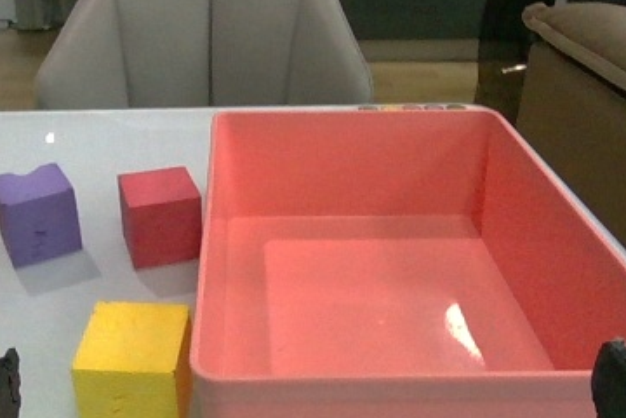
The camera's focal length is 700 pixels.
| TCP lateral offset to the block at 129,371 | 5.9 centimetres to the left. |
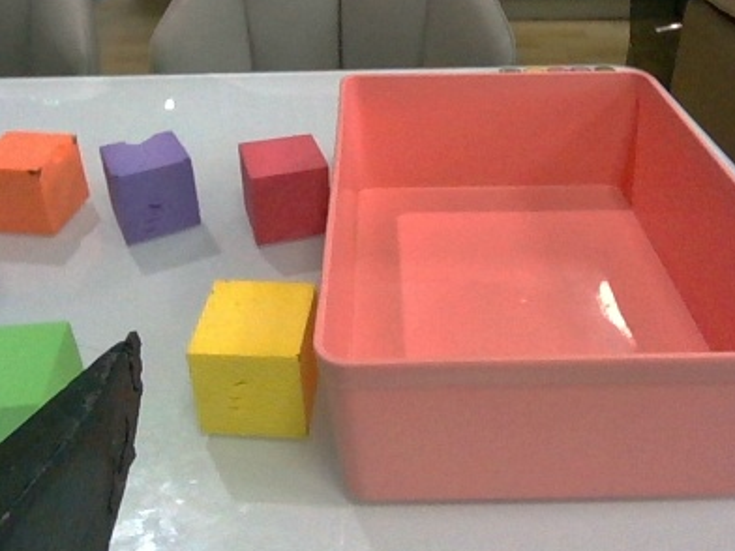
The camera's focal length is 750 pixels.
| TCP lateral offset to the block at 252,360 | 6.3 centimetres to the left. |
